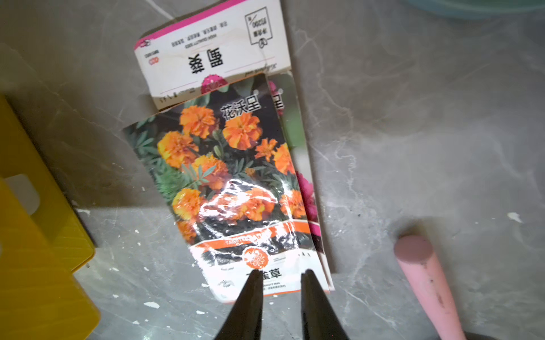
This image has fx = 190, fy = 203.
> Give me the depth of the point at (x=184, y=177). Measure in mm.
149mm
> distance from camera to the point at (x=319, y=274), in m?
0.165m
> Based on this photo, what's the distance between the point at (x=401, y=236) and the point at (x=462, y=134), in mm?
79mm
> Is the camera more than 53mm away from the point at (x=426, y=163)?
Yes
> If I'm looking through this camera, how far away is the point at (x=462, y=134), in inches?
4.7in
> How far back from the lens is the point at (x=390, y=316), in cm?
18.4cm
